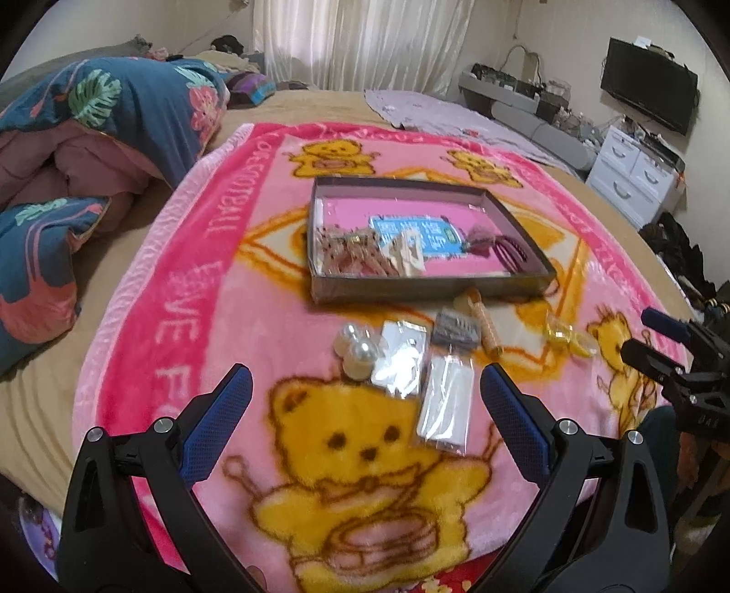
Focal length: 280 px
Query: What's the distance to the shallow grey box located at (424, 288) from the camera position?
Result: roughly 0.276m
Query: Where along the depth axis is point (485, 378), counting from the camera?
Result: roughly 0.107m
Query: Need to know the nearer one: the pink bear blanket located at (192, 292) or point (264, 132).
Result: the pink bear blanket located at (192, 292)
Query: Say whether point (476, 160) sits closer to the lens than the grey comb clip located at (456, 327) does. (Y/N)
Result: N
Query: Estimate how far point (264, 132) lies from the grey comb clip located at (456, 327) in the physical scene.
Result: roughly 0.641m
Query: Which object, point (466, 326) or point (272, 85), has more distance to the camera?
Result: point (272, 85)
